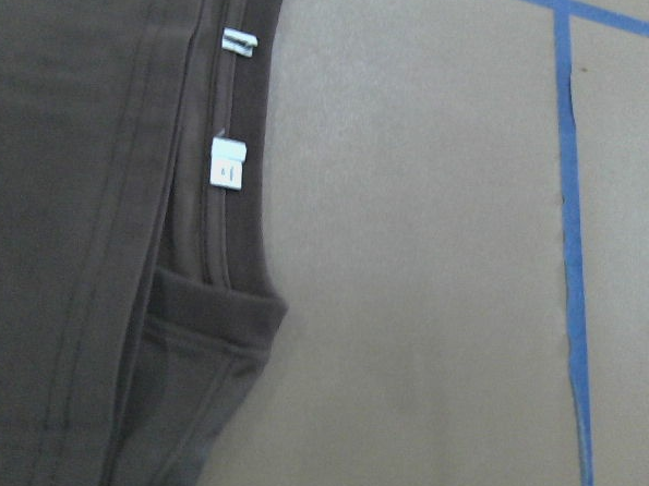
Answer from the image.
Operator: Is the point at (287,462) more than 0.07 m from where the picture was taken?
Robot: Yes
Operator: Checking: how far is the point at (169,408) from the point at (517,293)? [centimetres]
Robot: 15.0 cm
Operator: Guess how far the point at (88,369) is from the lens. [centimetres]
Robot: 16.7 cm
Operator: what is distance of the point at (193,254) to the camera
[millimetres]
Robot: 186 mm
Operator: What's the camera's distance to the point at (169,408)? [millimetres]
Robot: 172 mm
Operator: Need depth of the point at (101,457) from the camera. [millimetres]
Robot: 163 mm
